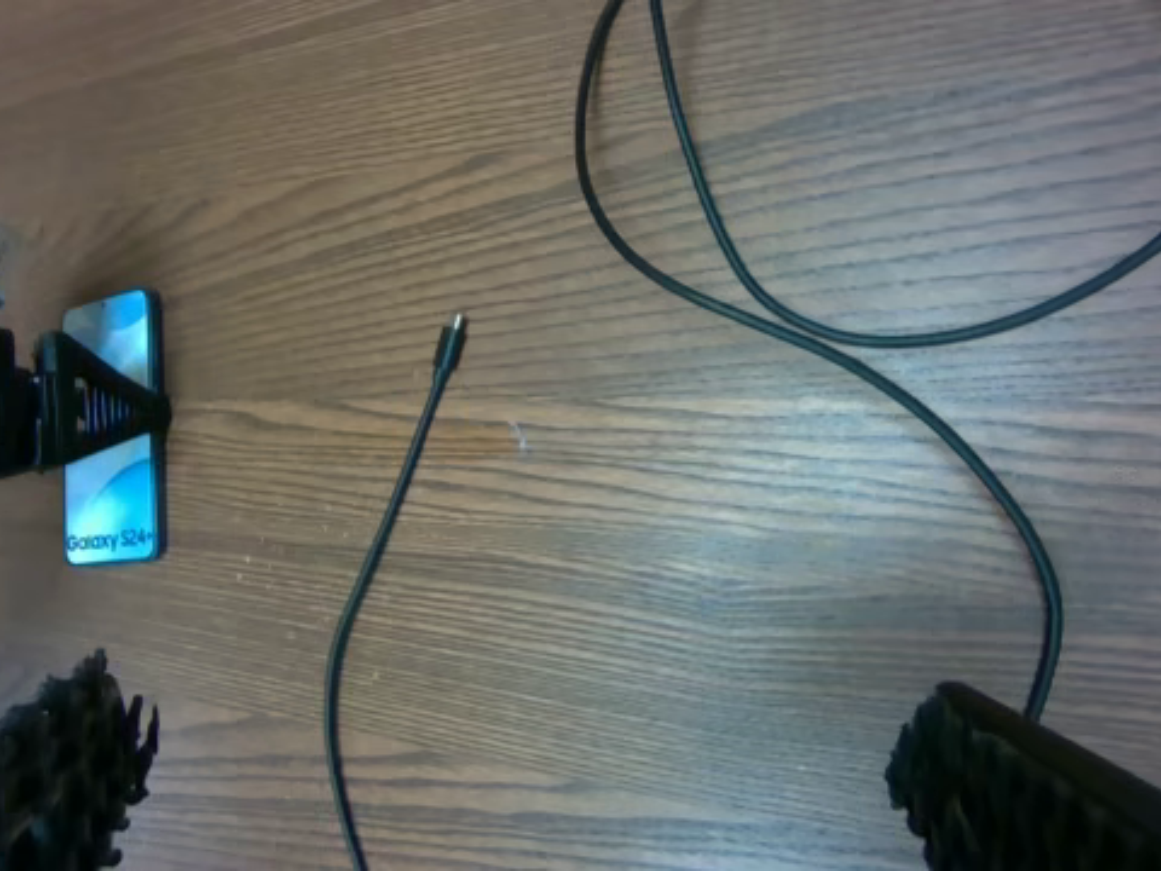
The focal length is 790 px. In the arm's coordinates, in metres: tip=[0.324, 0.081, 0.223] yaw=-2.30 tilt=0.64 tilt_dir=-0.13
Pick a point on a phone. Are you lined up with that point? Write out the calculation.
Phone: pixel (114, 482)
Spot straight below the gripper: (769, 569)
Offset right in the image ~ -0.361 m
Offset up in the image ~ 0.034 m
Image right, in the arm's axes = (cos(yaw), sin(yaw)) = (cos(-2.30), sin(-2.30)) = (-0.666, -0.746)
Image up, in the arm's axes = (-sin(yaw), cos(yaw)) = (0.746, -0.666)
Move = offset right * image right + offset up * image up = -0.361 * (-0.666, -0.746) + 0.034 * (0.746, -0.666) = (0.266, 0.247) m
Target = tip + move = (0.324, 0.081) + (0.266, 0.247) = (0.590, 0.328) m
Distance to move = sqrt(0.266**2 + 0.247**2) = 0.363 m
Lined up (within 0.02 m)? 0.363 >= 0.02, so no
